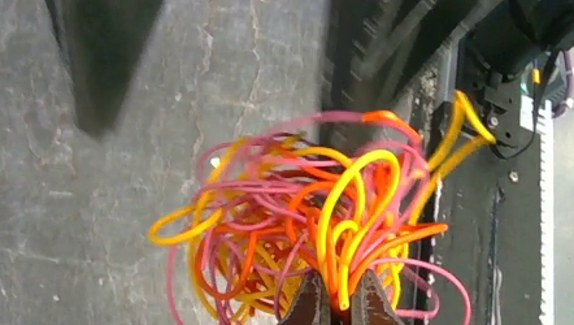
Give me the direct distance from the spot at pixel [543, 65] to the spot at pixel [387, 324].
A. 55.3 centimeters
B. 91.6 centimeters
A
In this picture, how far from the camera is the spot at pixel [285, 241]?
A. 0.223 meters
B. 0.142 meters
B
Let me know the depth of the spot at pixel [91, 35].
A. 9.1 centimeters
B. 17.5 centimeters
B
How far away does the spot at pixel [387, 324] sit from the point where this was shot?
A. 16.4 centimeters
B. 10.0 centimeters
B
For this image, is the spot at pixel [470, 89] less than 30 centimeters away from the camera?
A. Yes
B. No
B
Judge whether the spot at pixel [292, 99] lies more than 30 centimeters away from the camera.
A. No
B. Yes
B
